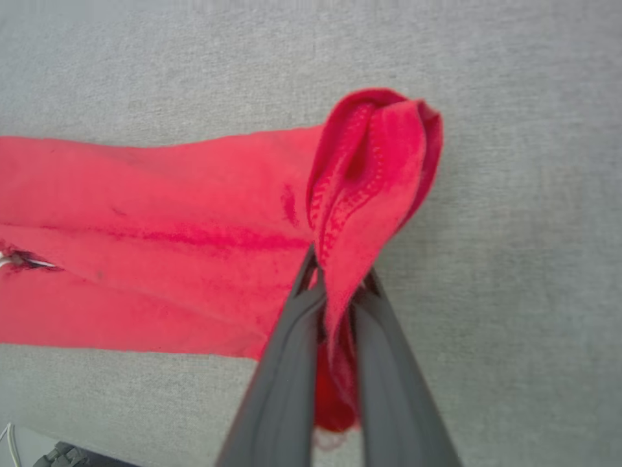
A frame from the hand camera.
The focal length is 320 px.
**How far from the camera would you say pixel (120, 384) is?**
21.0 cm

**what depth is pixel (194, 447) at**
18.8 cm

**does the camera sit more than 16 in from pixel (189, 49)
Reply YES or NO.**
NO

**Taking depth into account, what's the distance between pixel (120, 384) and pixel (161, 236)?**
10.9 cm

